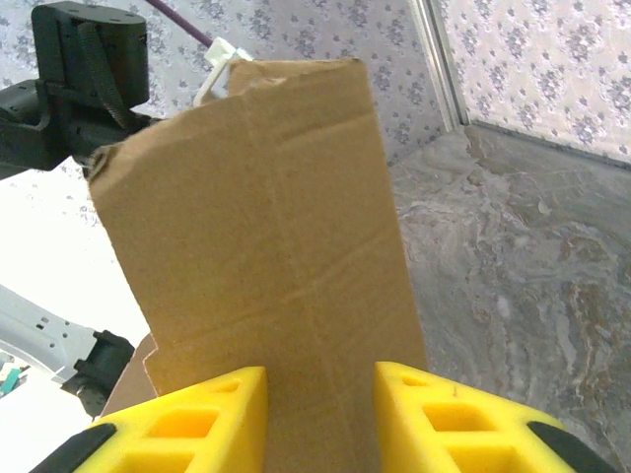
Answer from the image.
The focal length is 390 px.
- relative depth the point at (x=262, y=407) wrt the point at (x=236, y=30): -58 cm
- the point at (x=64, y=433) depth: 63 cm
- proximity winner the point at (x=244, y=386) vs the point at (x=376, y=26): The point at (x=244, y=386)
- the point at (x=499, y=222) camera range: 55 cm
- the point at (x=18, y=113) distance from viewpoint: 29 cm
